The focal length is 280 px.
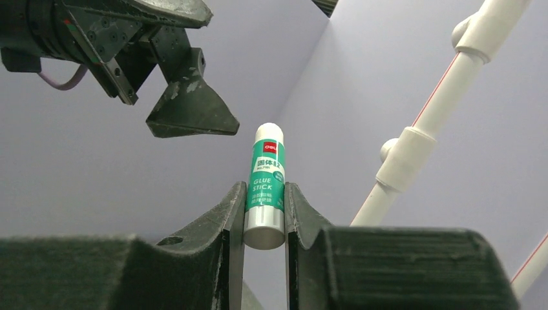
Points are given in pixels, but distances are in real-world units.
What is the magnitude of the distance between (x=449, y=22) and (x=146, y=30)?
0.712 m

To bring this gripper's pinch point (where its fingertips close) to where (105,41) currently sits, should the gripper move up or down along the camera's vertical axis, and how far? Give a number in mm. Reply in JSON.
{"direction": "up", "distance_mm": 91}

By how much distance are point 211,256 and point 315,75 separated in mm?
896

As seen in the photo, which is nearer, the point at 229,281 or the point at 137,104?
the point at 229,281

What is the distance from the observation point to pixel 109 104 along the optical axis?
2.053 feet

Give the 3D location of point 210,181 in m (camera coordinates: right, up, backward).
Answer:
(-0.227, -0.093, -0.934)

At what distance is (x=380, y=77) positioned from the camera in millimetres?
764

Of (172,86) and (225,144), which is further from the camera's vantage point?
(225,144)

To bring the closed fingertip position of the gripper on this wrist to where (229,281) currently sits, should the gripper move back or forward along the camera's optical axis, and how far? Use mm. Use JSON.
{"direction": "back", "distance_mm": 61}

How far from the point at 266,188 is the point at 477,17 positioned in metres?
0.275

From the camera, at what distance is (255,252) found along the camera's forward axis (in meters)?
0.937

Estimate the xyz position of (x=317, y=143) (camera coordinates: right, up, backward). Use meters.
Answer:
(0.118, 0.033, -0.859)

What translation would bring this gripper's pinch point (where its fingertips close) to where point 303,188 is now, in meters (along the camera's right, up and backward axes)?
(0.080, -0.087, -0.713)

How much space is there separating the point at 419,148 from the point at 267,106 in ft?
2.270

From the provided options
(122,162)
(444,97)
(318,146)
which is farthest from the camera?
(318,146)

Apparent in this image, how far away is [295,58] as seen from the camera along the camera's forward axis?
90.4 cm

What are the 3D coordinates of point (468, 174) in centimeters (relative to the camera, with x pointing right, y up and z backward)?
(40.6, -4.5, -59.5)

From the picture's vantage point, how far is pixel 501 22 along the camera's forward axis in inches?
10.01

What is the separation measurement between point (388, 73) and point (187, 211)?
0.745 m

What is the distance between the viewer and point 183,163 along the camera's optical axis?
83.0cm

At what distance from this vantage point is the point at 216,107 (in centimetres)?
23.0

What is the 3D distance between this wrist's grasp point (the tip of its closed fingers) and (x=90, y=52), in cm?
14.3

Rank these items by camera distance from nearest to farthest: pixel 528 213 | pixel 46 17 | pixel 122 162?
pixel 46 17 < pixel 528 213 < pixel 122 162

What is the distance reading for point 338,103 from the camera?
835mm

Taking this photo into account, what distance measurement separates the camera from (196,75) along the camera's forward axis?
0.255 metres

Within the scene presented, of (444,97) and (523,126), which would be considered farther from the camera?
(523,126)

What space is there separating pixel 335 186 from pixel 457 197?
11.75 inches
